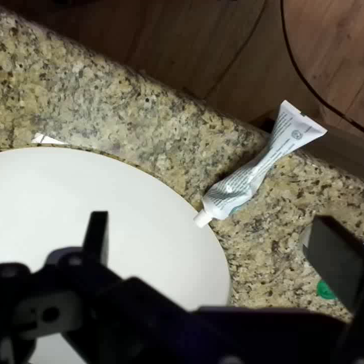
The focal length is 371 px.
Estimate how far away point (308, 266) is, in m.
0.469
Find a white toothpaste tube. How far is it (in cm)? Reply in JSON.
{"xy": [250, 174], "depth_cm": 40.1}
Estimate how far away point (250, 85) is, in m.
1.186
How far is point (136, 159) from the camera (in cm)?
42.8
